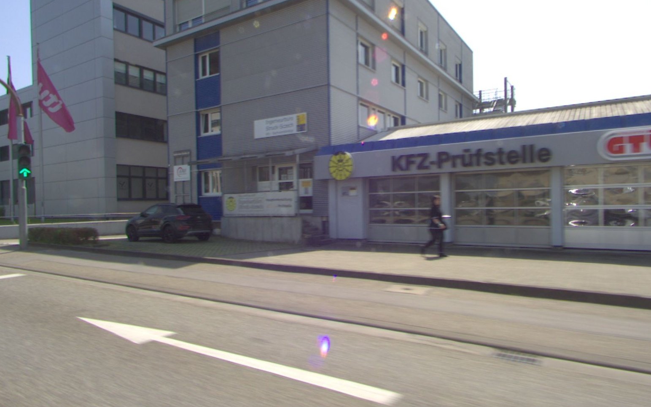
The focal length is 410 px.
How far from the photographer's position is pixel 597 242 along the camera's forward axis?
1223cm

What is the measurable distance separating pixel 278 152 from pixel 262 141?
6.61 feet

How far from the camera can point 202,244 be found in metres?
15.9

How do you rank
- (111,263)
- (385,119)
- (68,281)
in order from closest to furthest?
1. (68,281)
2. (111,263)
3. (385,119)

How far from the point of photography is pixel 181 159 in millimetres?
22427

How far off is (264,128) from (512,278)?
13.7 metres

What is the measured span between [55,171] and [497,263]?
3052 cm

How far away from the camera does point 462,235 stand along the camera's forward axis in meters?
14.5

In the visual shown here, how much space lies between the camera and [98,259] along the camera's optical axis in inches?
461

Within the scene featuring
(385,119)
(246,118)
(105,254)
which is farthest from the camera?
(385,119)

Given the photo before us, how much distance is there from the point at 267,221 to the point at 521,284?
1157 cm

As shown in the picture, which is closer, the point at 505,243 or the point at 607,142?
the point at 607,142

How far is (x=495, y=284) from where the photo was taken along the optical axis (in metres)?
7.20

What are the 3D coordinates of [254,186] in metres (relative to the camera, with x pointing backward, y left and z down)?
(-19.61, 3.33, -0.76)

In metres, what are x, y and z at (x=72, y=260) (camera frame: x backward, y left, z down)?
(-11.60, 6.87, 1.51)

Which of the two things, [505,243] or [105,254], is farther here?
[505,243]

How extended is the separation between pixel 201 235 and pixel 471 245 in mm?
10736

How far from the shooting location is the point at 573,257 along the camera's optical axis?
36.5 ft

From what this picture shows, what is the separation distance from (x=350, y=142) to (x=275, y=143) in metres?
3.38

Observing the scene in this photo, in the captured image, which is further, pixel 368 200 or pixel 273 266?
pixel 368 200

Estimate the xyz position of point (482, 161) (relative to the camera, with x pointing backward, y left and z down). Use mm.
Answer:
(-13211, -5088, -1319)

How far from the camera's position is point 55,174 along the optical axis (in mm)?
29787

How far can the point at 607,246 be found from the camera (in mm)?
12053
